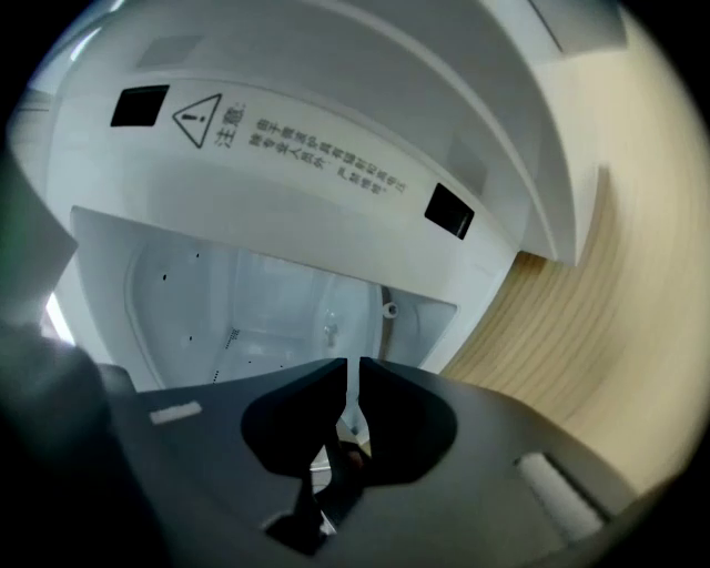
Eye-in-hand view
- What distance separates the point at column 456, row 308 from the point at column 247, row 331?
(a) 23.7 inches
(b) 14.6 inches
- b
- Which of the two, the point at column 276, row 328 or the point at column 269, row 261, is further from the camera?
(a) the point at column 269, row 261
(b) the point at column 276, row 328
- b
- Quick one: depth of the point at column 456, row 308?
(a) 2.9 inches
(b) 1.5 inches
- a
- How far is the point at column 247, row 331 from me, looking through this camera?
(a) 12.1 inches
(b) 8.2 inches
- a
